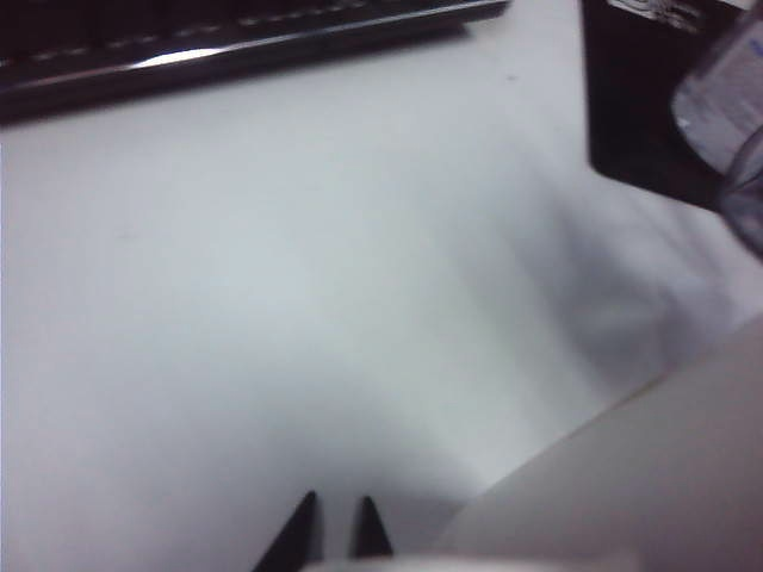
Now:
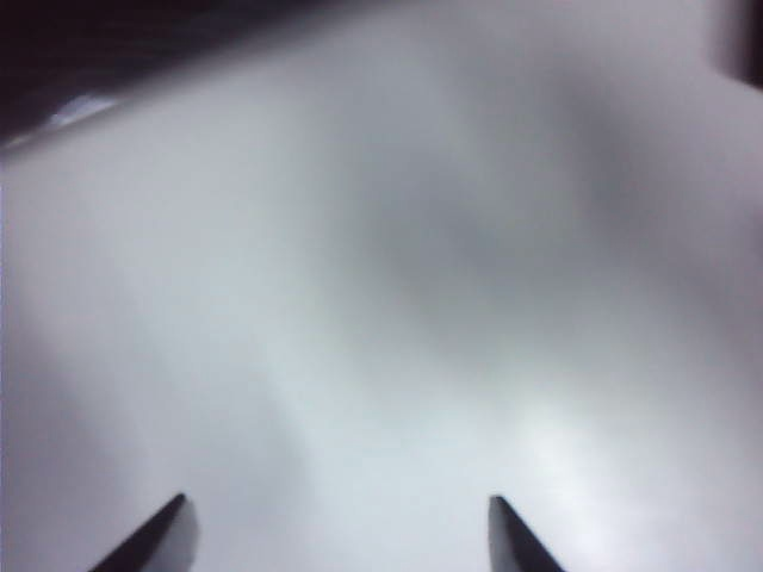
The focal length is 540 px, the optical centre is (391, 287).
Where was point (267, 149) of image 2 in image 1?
[111, 188]
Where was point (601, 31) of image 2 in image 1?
[454, 120]
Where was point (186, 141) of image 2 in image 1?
[17, 174]
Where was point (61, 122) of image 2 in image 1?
out of view
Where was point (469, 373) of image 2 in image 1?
[334, 430]
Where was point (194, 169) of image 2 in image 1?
[21, 202]
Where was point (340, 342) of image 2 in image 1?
[176, 394]
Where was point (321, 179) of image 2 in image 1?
[171, 220]
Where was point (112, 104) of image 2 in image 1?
out of view
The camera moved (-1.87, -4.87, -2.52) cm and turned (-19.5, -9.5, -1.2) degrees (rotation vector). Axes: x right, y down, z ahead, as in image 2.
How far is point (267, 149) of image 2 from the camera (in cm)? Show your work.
Match in image 1: (111, 188)
Lens distortion: small
Corrected for the turn = (111, 188) rotated by (19.5, 9.5, 1.2) degrees = (194, -13)
Disparity in y = -13 - 149 = -162 px
Pixels from centre = -13 - 287 = -300 px
Depth = (focal length * move down - pixels from centre * move ahead) / disparity = (540 * (-4.87) - (-300) * (-2.52)) / (-162) = (-2629.8 - 756) / (-162) = -3385.8 / (-162) = 20.9 cm
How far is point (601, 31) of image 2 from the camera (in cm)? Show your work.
Match in image 1: (454, 120)
Lens distortion: small
Corrected for the turn = (454, 120) rotated by (19.5, 9.5, 1.2) degrees = (577, -125)
Disparity in y = -125 - 31 = -156 px
Pixels from centre = -125 - 287 = -412 px
Depth = (focal length * move down - pixels from centre * move ahead) / disparity = (540 * (-4.87) - (-412) * (-2.52)) / (-156) = (-2629.8 - 1038.24) / (-156) = -3668.04 / (-156) = 23.5 cm
